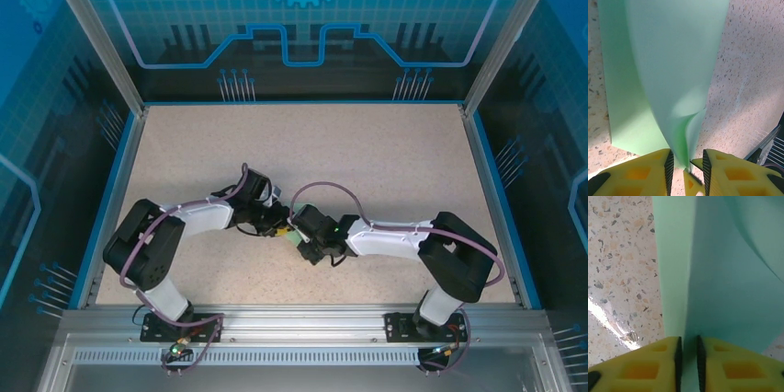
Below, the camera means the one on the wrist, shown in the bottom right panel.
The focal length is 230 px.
Query: For the sheet at column 732, row 279, give the up-or-down offset from the gripper's boresight in the wrist image. Reply in plain English.
Result: In the end effector frame, the vertical misalignment between the approach axis and the sheet at column 732, row 279 is 1.9 centimeters up.
Query: how far ahead of the gripper tips is the sheet at column 732, row 279 along its axis
Reply in plain English.
Result: Counting only the direction the gripper points, the sheet at column 732, row 279 is ahead of the jaw tips by 2.4 centimeters.
Query: How big is the sideways gap from the hand to the sheet at column 732, row 279, and which way? Reply in plain English.
Result: Laterally, the sheet at column 732, row 279 lies away from the gripper tips by 2.0 centimeters to the right.
